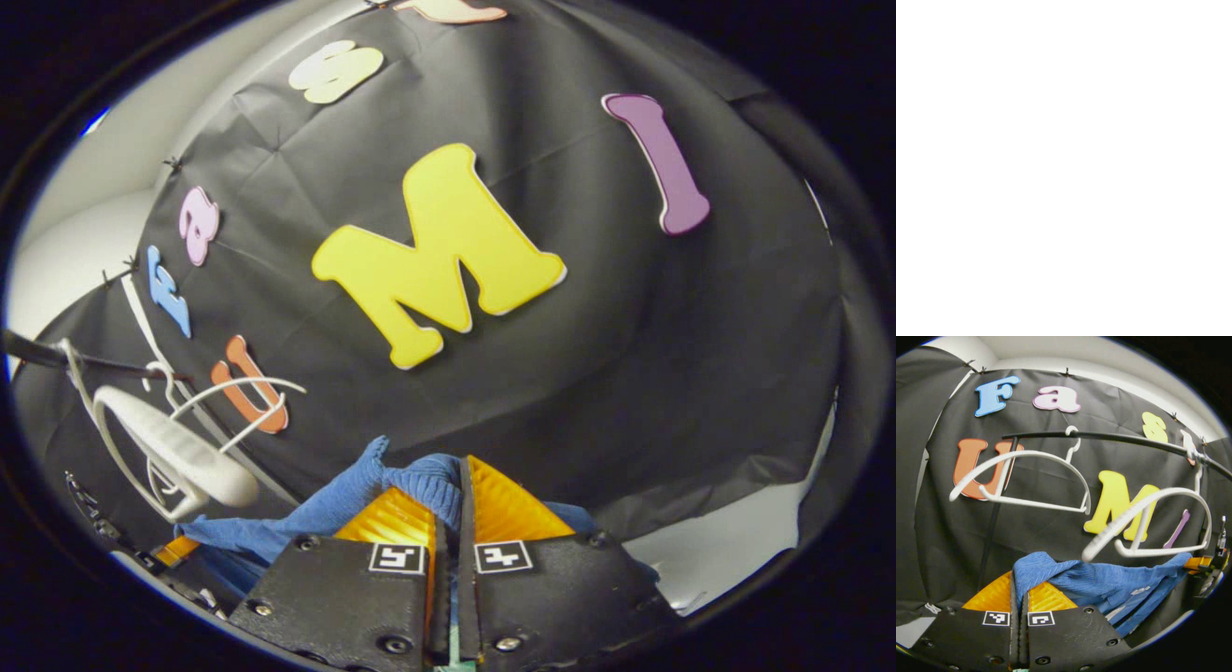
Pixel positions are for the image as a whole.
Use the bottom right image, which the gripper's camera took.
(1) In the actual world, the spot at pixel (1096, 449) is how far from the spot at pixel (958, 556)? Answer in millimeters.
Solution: 832 millimeters
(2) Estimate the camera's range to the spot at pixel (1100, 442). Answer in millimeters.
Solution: 584 millimeters
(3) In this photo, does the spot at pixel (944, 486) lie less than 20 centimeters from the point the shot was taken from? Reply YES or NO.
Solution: NO
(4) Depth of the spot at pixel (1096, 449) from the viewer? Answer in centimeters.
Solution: 58 centimeters
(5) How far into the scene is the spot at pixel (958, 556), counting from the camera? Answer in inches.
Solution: 21 inches
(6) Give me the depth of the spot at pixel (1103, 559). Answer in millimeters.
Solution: 599 millimeters
